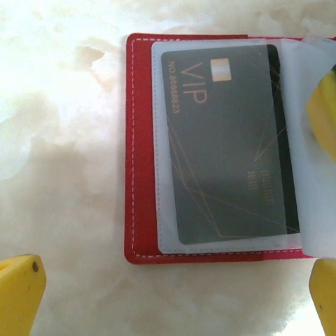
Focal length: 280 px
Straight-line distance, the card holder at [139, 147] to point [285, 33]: 4 in.
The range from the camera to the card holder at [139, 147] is 5 in.
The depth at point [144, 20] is 5 in.
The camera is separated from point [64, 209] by 5 in.
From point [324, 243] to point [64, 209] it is 4 in.
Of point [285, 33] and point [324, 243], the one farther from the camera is point [285, 33].
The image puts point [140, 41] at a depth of 5 in.
